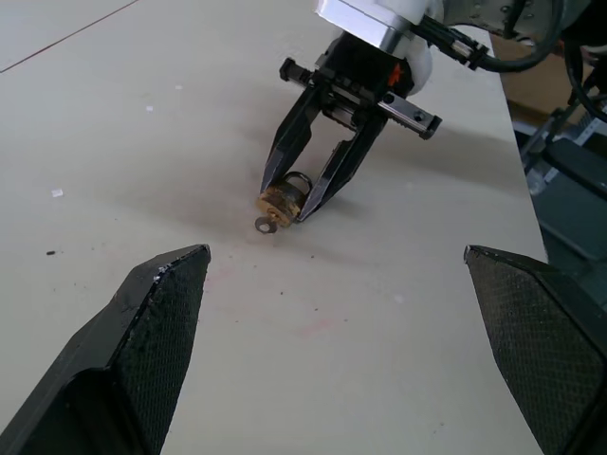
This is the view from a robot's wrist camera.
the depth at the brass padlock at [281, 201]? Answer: ~21.4 centimeters
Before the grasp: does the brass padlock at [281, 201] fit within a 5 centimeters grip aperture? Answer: yes
